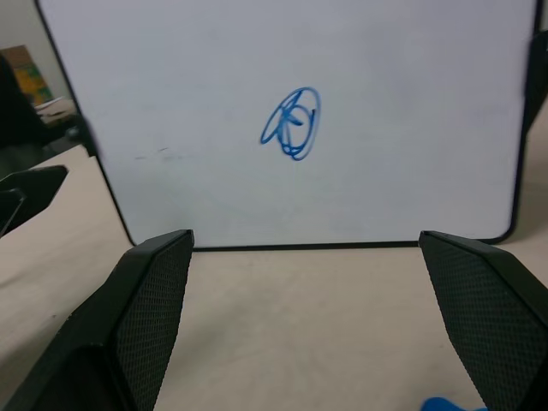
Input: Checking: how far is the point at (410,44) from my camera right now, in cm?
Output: about 18.2 cm
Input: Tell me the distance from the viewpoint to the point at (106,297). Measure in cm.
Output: about 6.2 cm
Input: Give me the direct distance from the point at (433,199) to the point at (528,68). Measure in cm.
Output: about 8.4 cm
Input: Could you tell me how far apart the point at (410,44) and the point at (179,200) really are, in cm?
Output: about 18.7 cm
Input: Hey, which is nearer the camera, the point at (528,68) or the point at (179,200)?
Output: the point at (528,68)
